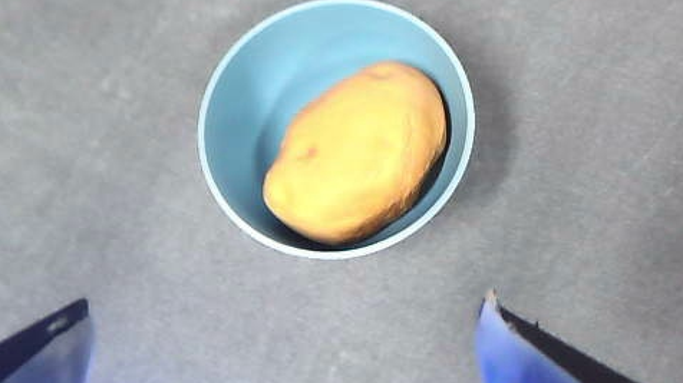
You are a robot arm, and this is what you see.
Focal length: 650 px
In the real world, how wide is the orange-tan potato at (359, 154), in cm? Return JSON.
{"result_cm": 6.4}

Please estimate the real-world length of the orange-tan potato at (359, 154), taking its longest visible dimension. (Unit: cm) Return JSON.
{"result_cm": 9.1}

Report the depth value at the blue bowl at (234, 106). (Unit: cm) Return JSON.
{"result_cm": 31.2}

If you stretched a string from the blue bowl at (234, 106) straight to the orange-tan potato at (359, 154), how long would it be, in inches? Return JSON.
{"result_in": 2.8}

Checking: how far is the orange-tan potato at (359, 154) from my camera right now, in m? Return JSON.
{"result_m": 0.275}

